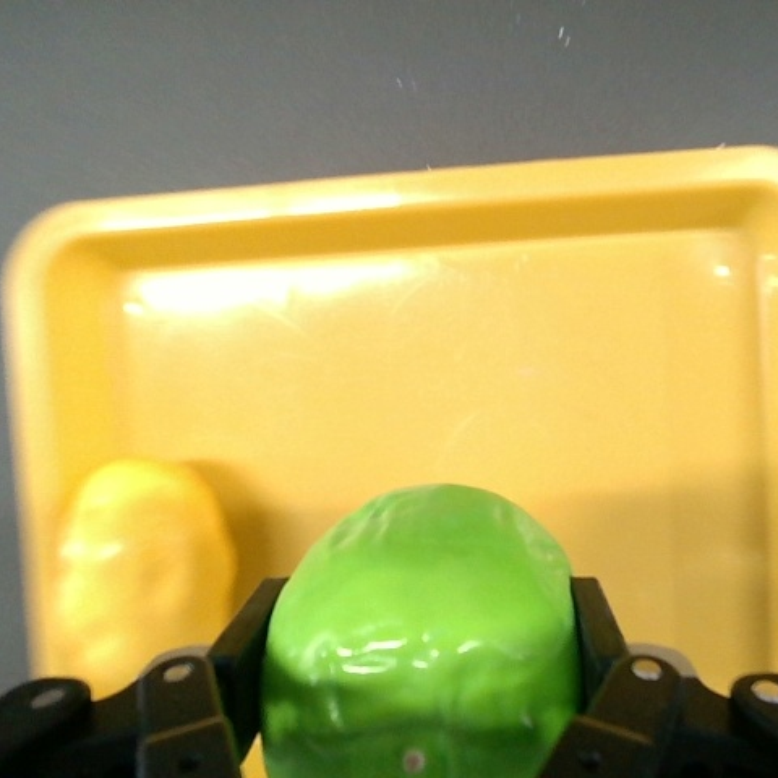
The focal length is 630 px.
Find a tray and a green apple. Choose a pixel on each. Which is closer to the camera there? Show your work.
Tray: at (456, 323), depth ≈ 27.0 cm
Green apple: at (417, 634), depth ≈ 11.3 cm
Compare the depths: 11.3 < 27.0
Closer to the camera: green apple
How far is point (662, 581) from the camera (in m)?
0.267
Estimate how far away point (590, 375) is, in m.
0.266
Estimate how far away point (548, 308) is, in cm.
26.6
